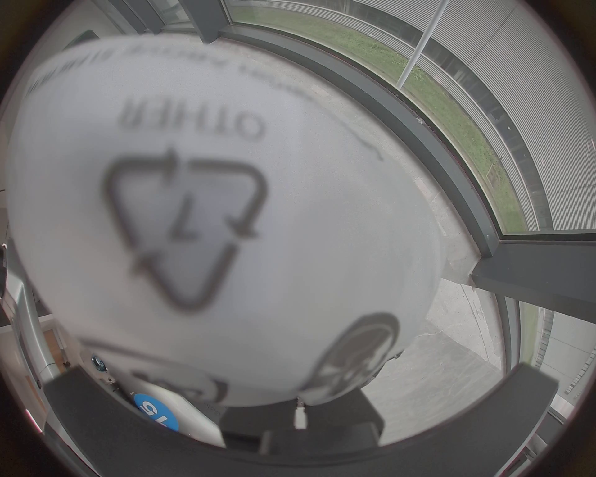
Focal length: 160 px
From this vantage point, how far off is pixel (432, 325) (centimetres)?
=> 35 cm
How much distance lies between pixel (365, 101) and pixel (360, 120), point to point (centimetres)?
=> 6 cm
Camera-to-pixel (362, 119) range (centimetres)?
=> 35 cm
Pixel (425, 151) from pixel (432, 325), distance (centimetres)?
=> 48 cm
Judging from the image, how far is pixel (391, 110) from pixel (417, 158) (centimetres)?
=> 14 cm
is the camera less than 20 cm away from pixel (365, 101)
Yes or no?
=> no
